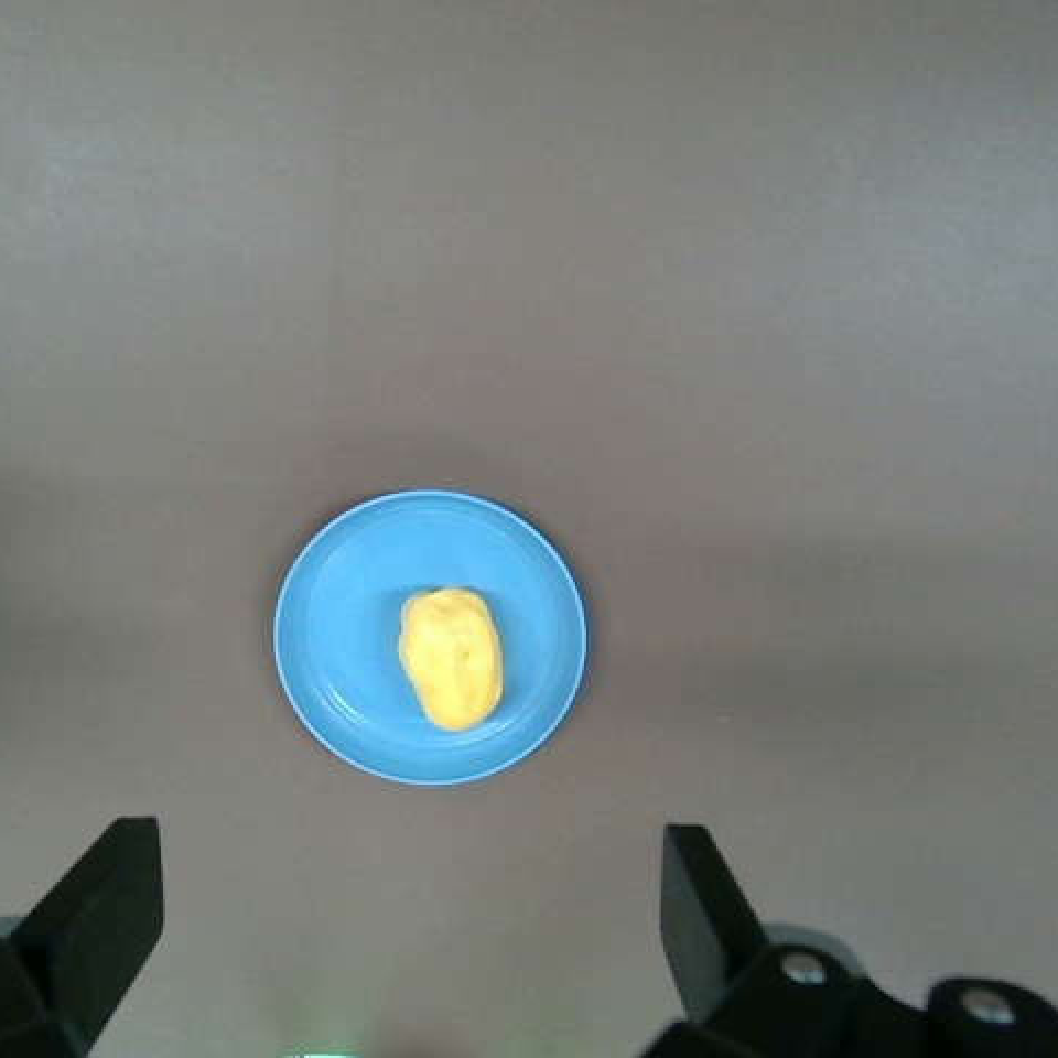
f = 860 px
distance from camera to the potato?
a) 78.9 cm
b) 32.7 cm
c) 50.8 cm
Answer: c
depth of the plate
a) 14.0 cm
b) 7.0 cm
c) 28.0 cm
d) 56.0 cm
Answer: d
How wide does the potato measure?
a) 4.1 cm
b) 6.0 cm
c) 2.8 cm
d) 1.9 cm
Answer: b
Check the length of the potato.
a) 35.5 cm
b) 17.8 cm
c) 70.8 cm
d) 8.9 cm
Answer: d
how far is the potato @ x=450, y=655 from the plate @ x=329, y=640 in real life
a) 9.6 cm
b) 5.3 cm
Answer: a
